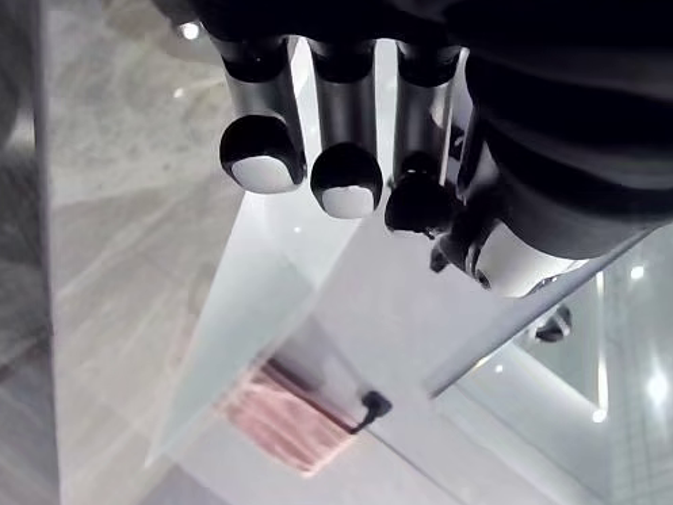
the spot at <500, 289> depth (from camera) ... 102 mm
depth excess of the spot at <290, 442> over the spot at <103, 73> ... 877 mm
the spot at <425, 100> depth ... 110 mm
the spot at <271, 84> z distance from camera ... 103 mm
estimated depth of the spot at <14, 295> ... 139 mm
